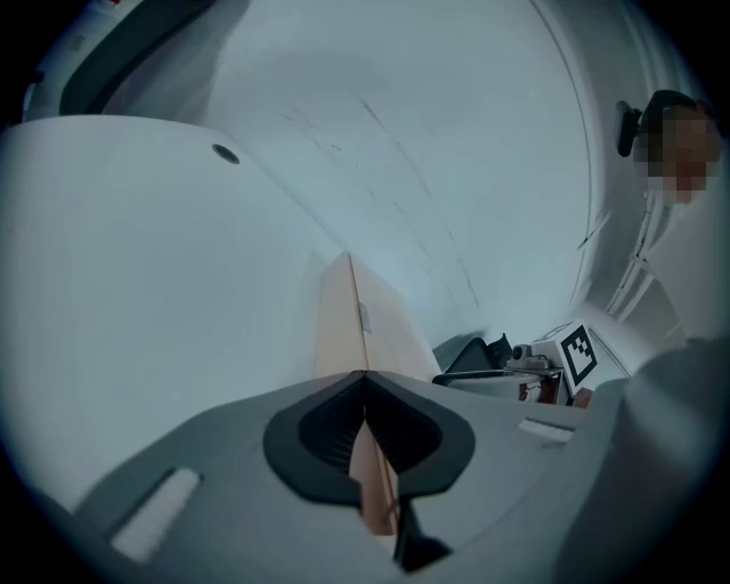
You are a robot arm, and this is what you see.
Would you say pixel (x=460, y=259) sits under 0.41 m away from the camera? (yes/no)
no
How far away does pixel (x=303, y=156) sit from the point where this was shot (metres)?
0.367 m
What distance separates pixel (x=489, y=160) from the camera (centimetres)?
41.9 cm
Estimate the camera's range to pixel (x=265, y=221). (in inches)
10.0 in
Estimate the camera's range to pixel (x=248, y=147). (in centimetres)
31.8 cm
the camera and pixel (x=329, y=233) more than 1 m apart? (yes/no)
no
